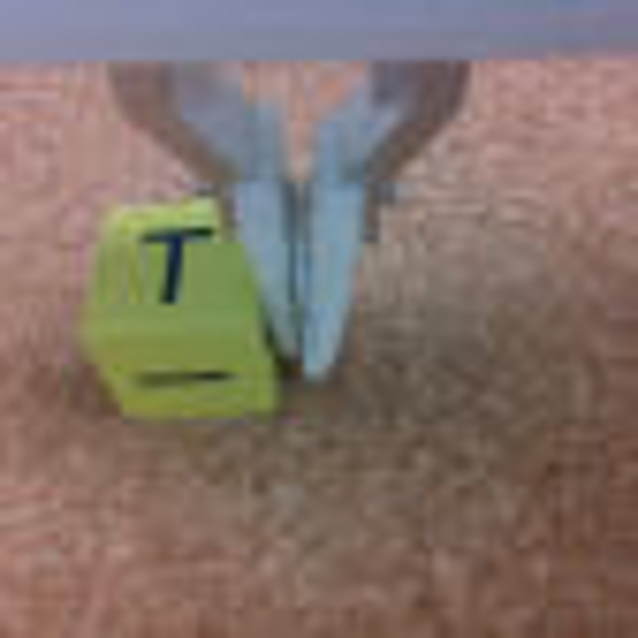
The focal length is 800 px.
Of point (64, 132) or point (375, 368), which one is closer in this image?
point (375, 368)

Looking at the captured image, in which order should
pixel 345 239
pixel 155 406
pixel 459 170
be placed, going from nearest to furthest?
pixel 345 239, pixel 155 406, pixel 459 170

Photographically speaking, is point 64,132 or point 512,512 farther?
point 64,132

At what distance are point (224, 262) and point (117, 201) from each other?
0.070m

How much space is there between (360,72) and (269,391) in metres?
0.129

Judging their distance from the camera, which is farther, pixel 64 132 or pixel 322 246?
pixel 64 132

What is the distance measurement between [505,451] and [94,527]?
88 millimetres

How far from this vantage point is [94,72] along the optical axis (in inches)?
10.48

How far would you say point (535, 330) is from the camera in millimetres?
192

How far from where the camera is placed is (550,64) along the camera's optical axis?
25.5 cm

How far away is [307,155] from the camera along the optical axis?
236mm

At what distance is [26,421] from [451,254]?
11.2 cm

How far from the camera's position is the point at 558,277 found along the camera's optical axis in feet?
0.661

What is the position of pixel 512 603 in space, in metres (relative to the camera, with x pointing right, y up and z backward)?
(0.035, -0.054, -0.153)

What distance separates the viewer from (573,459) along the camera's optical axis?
6.72 inches

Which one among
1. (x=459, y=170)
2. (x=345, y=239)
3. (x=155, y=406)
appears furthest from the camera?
(x=459, y=170)

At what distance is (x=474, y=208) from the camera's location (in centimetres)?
21.8

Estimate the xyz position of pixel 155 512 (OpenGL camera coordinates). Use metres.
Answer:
(-0.036, -0.040, -0.168)

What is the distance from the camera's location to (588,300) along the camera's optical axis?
0.197 meters

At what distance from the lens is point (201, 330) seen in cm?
15.8

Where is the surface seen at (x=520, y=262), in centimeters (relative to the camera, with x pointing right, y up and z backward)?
(5.0, 1.5, -20.5)

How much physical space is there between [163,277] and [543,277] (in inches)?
3.72

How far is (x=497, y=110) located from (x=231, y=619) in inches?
6.55
